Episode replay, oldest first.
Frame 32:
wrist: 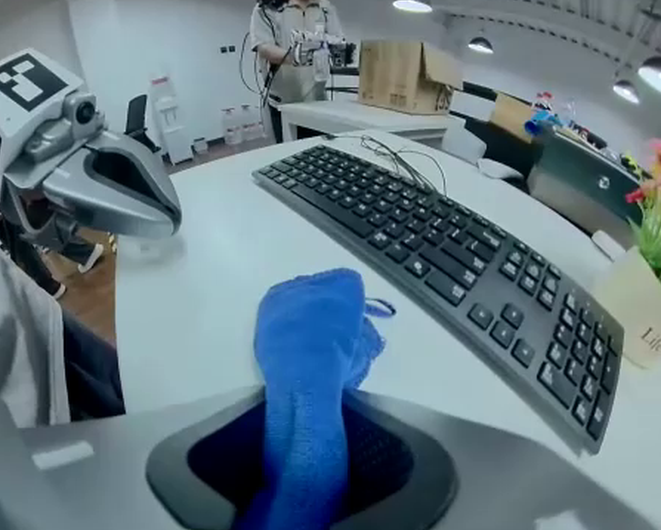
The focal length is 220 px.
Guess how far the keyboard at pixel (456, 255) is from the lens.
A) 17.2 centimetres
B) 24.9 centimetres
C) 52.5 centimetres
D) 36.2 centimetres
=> A
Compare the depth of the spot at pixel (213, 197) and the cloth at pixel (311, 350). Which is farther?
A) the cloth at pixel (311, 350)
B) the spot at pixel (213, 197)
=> B
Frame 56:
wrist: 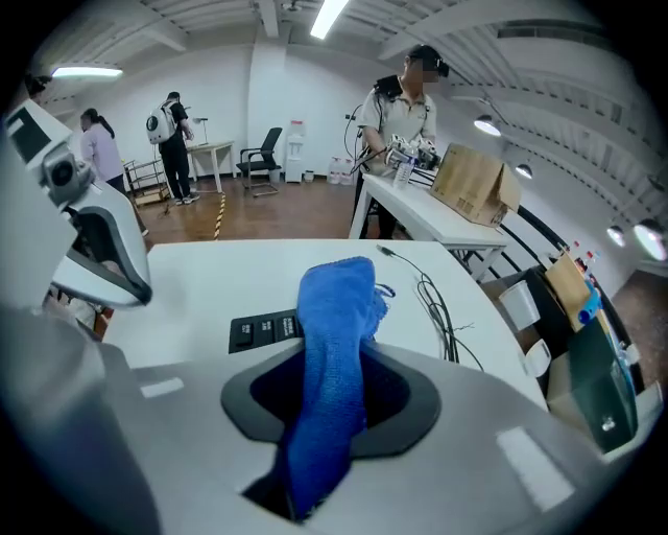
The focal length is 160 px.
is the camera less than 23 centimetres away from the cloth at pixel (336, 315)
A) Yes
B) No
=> A
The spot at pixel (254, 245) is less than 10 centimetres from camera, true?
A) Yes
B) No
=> B
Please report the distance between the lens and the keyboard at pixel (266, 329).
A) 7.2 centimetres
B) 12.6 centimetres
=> B
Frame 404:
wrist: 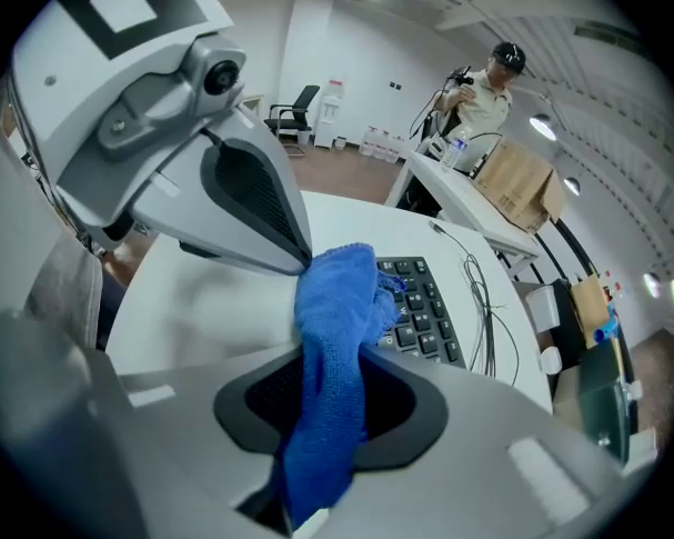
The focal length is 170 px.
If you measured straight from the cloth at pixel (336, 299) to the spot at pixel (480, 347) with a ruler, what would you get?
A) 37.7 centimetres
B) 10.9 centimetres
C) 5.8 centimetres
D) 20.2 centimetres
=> D
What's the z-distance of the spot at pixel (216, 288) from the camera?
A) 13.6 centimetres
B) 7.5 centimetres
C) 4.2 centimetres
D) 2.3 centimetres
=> A
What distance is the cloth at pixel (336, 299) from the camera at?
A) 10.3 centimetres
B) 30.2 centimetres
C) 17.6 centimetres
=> A
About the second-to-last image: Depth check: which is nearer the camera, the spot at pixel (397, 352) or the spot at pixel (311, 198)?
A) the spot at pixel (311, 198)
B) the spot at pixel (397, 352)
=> B
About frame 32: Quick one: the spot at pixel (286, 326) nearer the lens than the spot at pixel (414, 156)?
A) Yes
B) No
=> A
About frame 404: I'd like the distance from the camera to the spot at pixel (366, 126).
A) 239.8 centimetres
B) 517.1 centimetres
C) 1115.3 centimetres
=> A
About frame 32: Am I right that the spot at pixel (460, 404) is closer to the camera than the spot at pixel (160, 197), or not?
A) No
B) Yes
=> B
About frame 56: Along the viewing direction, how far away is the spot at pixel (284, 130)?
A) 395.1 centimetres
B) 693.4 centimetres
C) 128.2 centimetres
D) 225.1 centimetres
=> D
